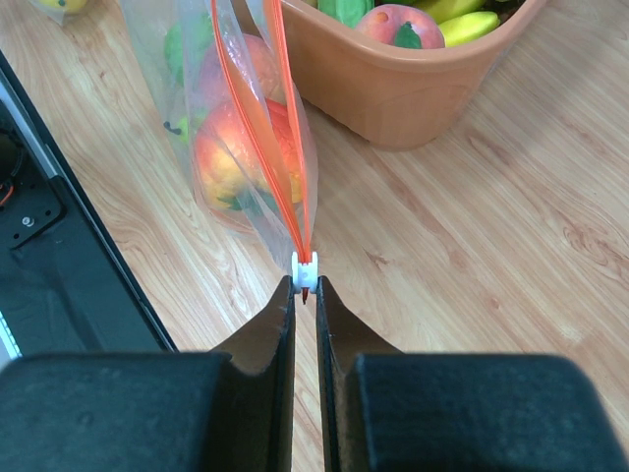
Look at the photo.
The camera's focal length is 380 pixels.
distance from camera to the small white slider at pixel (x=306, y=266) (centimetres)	13.5
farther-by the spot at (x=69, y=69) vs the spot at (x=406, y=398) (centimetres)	43.1
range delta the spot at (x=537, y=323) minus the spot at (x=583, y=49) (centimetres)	-6.2
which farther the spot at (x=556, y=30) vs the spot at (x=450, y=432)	spot at (x=556, y=30)
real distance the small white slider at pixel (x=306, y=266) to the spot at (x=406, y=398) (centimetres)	10.4
